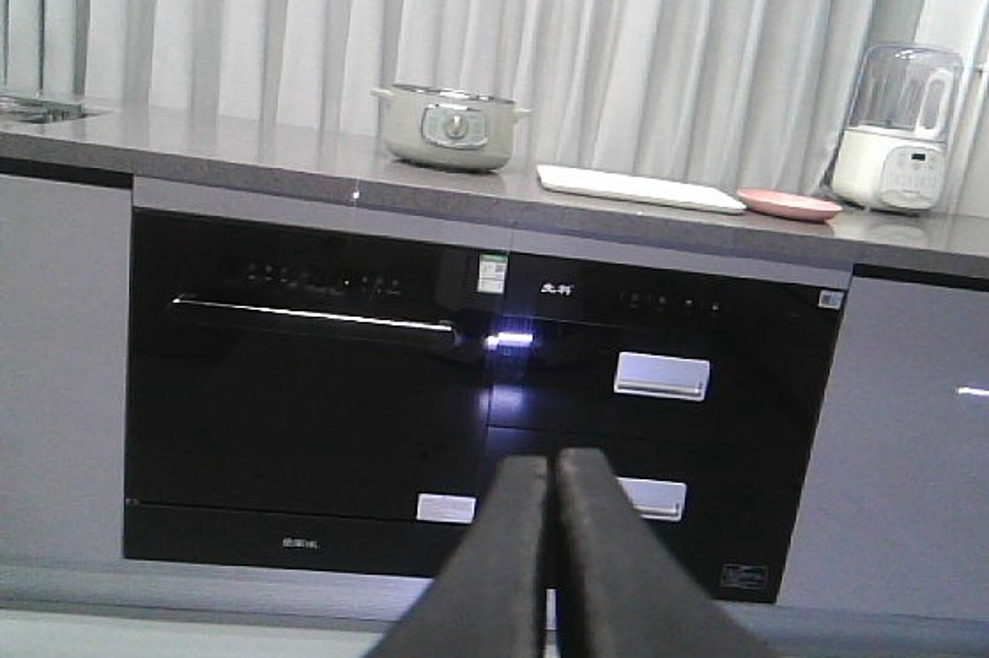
Operator: Counting pixel columns from the left edge, does the white blender come before the middle column?
Robot: no
Operator: In a list sorted by decreasing x-coordinate, would an object exactly at the image centre come after or before the white blender?
Robot: after
Operator: If the photo were rotated 360 degrees, which side would the round pink plate near (775, 204) end up on, right or left?
Robot: right
